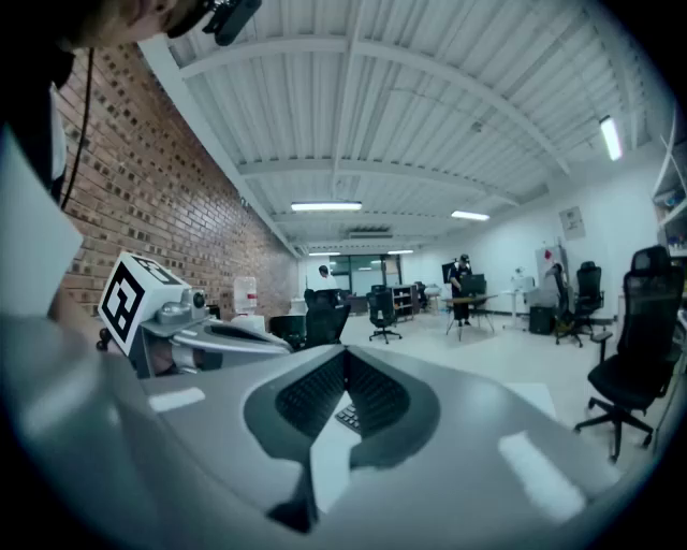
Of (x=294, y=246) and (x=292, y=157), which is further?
(x=294, y=246)

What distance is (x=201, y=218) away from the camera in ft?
3.700

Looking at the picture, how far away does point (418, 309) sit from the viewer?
441.4 cm

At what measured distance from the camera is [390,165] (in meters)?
2.149

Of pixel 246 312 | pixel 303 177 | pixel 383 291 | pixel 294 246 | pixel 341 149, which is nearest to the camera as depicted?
pixel 246 312

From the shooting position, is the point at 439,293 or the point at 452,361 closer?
the point at 452,361

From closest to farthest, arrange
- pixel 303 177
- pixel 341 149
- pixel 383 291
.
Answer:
pixel 341 149 → pixel 303 177 → pixel 383 291

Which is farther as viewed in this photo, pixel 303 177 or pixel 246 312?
pixel 303 177

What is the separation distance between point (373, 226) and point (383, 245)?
0.763 meters

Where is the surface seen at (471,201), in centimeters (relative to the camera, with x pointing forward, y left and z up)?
(314.0, -297.4, 162.6)

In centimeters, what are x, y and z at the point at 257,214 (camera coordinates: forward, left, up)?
(246.3, 151.7, 93.6)

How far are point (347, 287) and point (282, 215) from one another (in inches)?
102.26

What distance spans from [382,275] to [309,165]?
143.99 inches

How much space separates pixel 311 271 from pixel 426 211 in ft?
11.607

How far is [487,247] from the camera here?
362.3cm

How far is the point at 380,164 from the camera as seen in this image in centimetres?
212.8

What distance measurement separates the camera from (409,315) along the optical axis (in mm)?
4339

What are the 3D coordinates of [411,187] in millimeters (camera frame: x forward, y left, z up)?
(2792, -1238, 1572)

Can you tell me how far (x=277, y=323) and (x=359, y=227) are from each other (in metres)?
3.324

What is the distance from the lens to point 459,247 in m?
4.601

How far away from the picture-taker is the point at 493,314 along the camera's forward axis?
11.108ft

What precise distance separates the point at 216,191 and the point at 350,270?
384.4 centimetres

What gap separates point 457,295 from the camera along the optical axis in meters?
2.974
